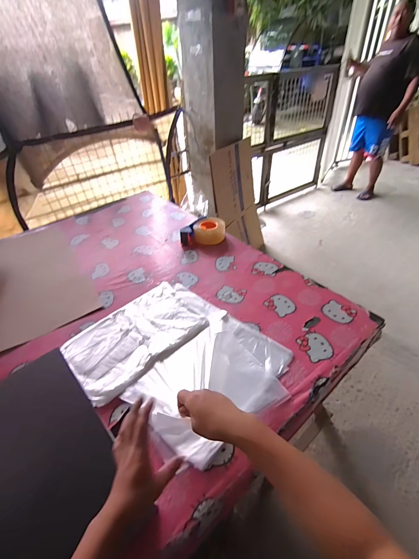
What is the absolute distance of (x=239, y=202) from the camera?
215.2 cm

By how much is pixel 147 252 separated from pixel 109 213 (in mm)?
396

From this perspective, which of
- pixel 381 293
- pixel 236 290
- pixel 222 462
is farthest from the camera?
pixel 381 293

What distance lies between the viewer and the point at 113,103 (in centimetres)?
177.9

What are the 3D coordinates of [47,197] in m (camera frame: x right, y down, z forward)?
(-0.985, -0.501, 1.671)

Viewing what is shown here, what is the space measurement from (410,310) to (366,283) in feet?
1.145

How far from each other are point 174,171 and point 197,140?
0.720 m

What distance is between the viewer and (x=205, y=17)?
58.32 inches

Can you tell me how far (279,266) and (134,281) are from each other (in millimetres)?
468

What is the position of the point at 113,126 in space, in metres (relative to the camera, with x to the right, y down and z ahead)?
(-0.615, -0.982, 1.761)

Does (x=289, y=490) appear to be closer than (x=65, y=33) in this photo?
Yes

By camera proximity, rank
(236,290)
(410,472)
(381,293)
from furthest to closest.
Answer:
(381,293)
(410,472)
(236,290)

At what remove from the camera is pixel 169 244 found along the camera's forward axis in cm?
103.5

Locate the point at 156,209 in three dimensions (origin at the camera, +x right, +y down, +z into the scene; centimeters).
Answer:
(-24.1, -31.3, 123.5)

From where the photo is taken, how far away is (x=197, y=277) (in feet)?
2.868

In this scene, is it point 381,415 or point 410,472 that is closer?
point 410,472

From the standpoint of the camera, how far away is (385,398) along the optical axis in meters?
1.406

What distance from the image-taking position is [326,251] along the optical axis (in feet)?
7.951

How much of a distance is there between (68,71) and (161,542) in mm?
2150

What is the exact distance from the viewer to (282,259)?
244.3cm

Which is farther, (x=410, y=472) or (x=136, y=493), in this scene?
(x=410, y=472)

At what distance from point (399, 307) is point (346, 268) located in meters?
0.466

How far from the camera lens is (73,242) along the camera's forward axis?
1.076 m
